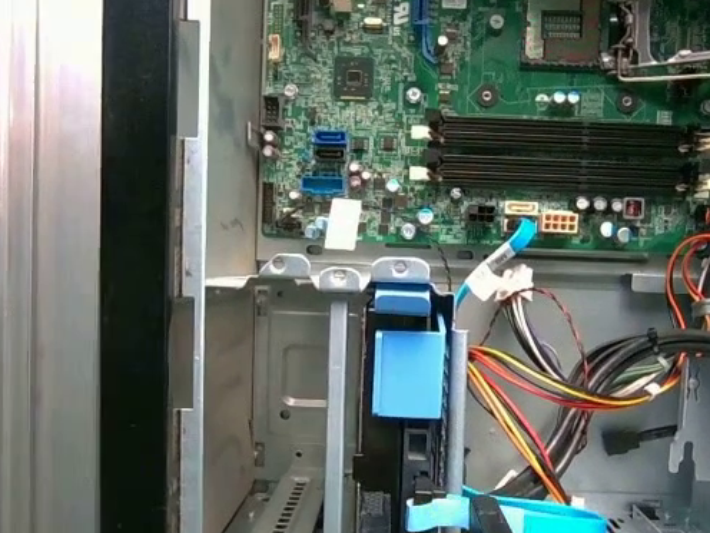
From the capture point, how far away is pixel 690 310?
0.962 ft

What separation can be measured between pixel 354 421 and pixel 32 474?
10.60 inches

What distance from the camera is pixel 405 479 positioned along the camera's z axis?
0.171m

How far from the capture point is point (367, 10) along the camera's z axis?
0.308m

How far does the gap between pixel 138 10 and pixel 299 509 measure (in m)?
0.219

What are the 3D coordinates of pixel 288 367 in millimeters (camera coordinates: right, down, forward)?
(-38, 58, 325)

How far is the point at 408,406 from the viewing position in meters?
0.167

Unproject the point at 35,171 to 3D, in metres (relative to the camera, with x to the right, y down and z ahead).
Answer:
(-0.186, -0.055, 0.344)

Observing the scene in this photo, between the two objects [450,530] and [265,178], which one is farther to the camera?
[265,178]

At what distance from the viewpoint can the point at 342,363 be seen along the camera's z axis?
0.563ft

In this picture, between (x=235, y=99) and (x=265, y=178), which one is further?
(x=265, y=178)

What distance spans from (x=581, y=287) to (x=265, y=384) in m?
0.188

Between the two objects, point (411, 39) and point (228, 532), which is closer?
point (228, 532)

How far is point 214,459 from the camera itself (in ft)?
0.796

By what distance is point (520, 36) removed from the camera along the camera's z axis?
11.84 inches

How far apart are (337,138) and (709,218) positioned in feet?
0.648

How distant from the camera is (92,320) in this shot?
0.341 m

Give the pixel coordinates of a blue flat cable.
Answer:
[536, 525]
